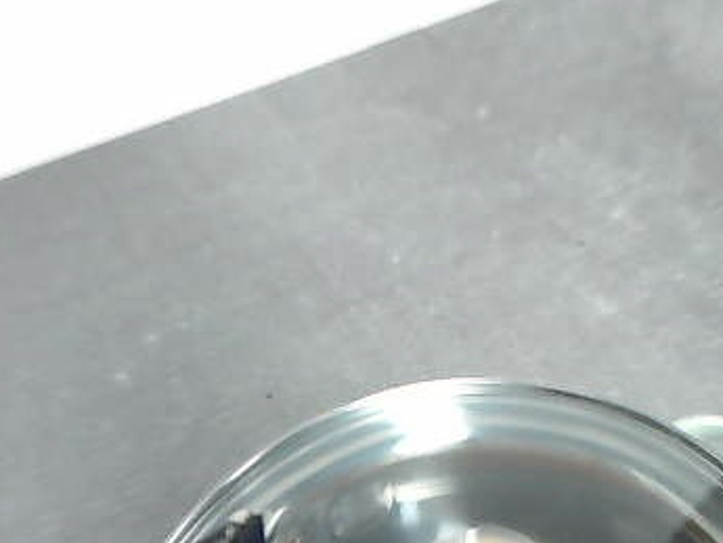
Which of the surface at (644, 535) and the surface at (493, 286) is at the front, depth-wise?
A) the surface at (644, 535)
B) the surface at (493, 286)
A) the surface at (644, 535)
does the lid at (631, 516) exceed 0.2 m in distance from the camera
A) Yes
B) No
A) Yes
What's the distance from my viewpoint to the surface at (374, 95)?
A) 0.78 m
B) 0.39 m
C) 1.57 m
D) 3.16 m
A) 0.78 m
